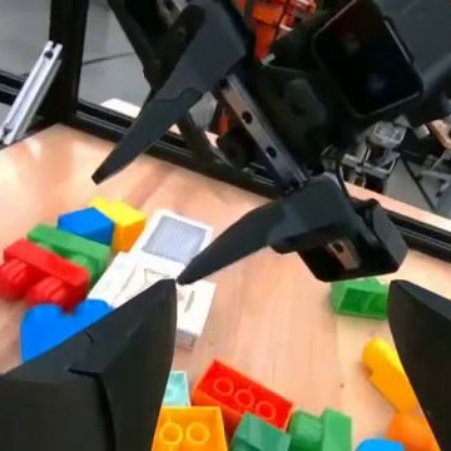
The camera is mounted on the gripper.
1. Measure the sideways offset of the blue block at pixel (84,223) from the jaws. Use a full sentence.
The left/right gap between the gripper fingers and the blue block at pixel (84,223) measures 154 mm to the left.
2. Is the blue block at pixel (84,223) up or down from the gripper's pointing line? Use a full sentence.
In the gripper's own frame, pointing straight at the blue block at pixel (84,223) requires the gripper to move down.
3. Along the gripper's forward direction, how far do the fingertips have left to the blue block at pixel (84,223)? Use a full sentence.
For the fingertips to be even with the blue block at pixel (84,223), the arm must advance 240 mm.
